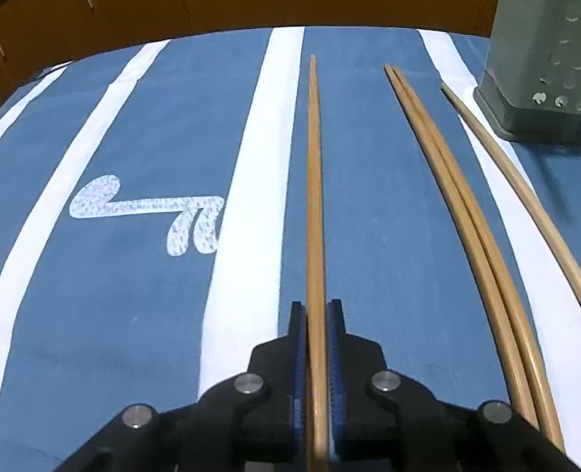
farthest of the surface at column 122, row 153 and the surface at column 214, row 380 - the surface at column 122, row 153
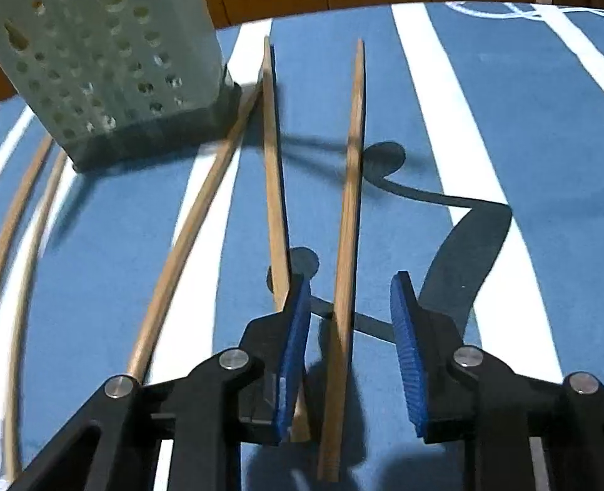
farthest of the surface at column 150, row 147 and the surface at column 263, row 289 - the surface at column 150, row 147
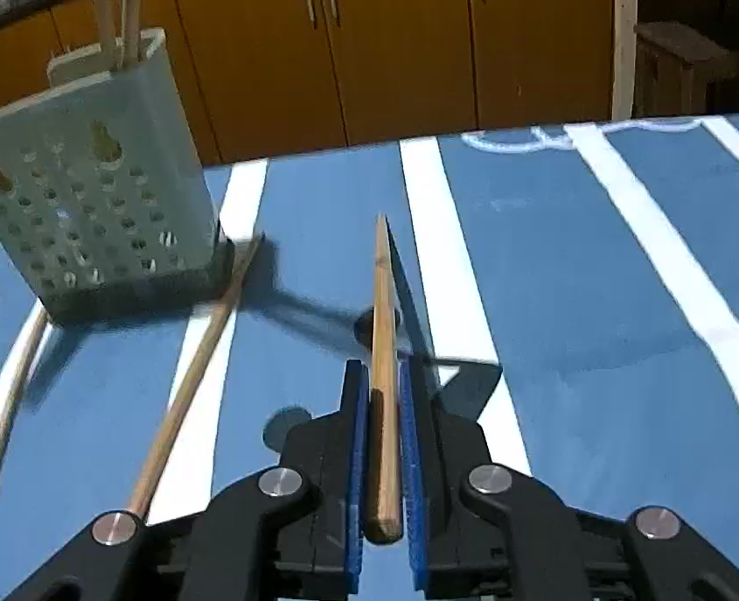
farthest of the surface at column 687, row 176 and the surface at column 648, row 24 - the surface at column 648, row 24
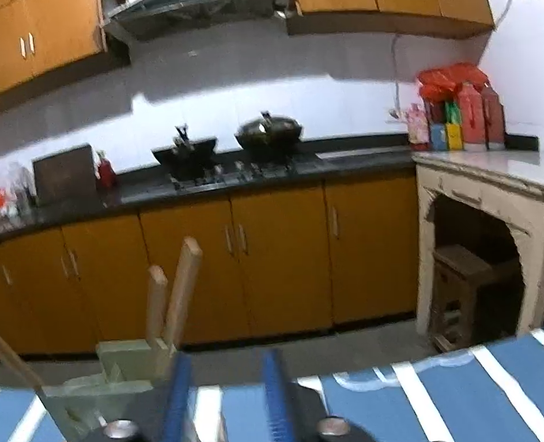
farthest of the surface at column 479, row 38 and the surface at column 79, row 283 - the surface at column 479, row 38
